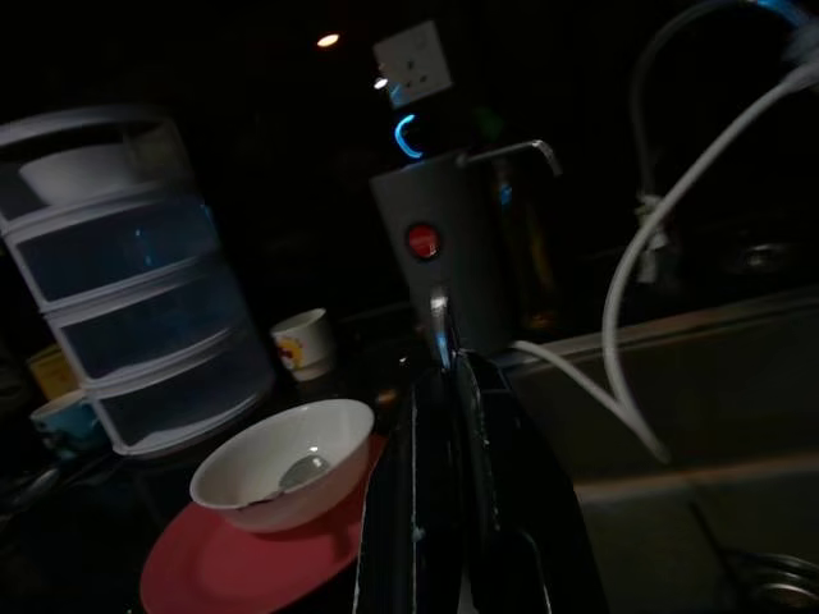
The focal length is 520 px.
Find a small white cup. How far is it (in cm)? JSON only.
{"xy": [306, 342], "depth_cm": 72.9}
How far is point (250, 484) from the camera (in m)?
0.458
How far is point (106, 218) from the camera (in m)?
0.624
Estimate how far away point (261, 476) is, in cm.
46.5
